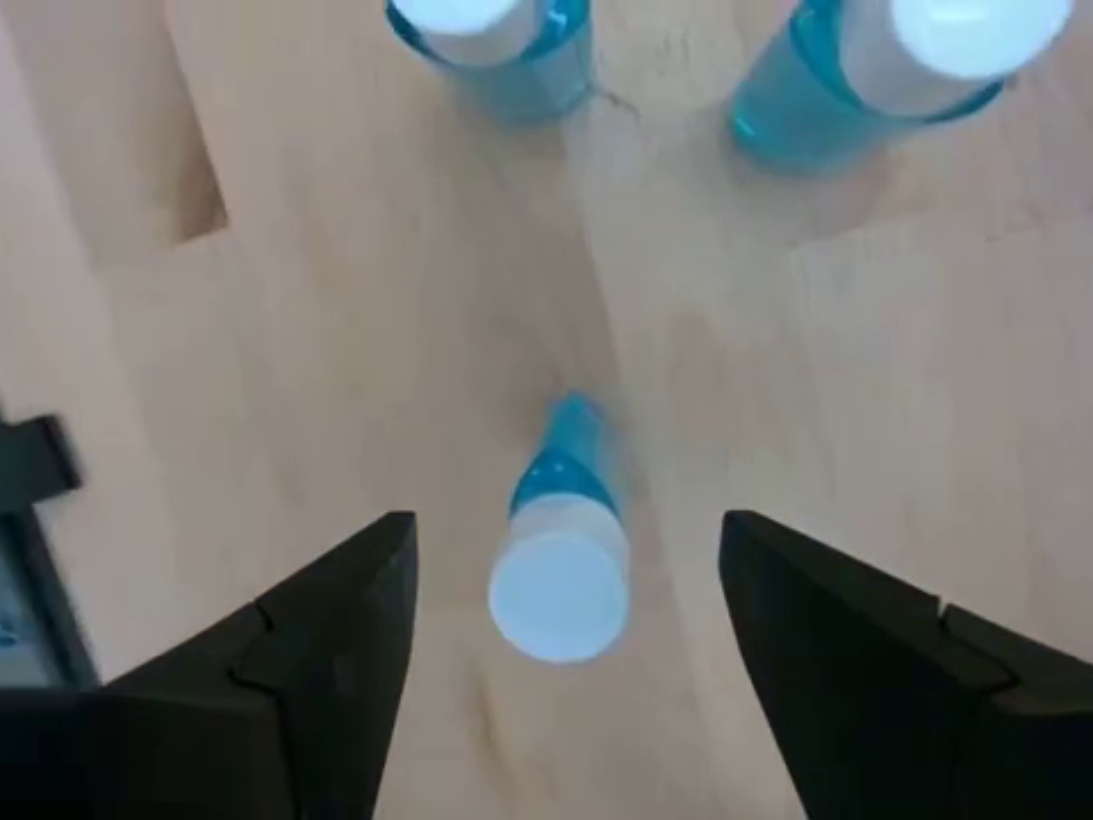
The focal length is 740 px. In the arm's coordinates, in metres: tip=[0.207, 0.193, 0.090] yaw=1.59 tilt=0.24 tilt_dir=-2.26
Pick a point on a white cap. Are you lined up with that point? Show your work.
White cap: at (556, 581)
Spot straight below the gripper: (568, 536)
Error right in the picture ≈ -0.001 m
Error up in the picture ≈ -0.004 m
Picture right, in the arm's axes = (cos(yaw), sin(yaw)) = (cos(1.59), sin(1.59)) = (-0.019, 1.000)
Picture up, in the arm's axes = (-sin(yaw), cos(yaw)) = (-1.000, -0.019)
Move = error right × picture right + error up × picture up = -0.001 × (-0.019, 1.000) + (-0.004) × (-1.000, -0.019) = (0.004, -0.001) m
New position = tip + move = (0.207, 0.193) + (0.004, -0.001) = (0.211, 0.192) m
Distance to move = √(0.004² + (-0.001)²) = 0.004 m
Lined up (within 0.02 m)? 0.004 < 0.02, so yes
